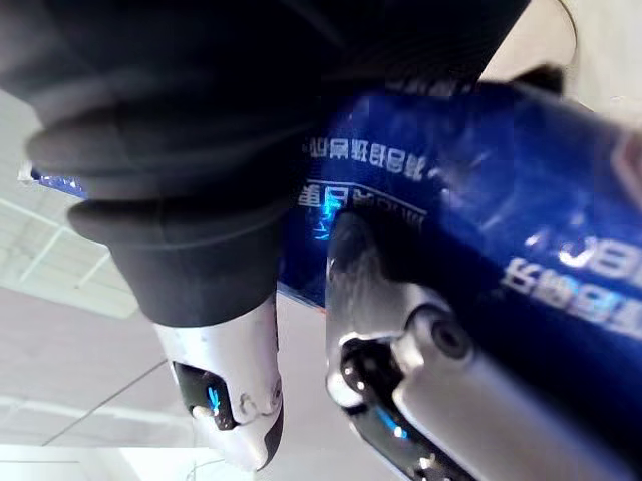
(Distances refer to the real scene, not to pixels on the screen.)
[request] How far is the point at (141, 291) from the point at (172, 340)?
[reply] 0.8 inches
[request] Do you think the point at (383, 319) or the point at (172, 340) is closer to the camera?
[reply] the point at (383, 319)
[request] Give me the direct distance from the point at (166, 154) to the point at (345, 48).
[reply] 1.8 inches
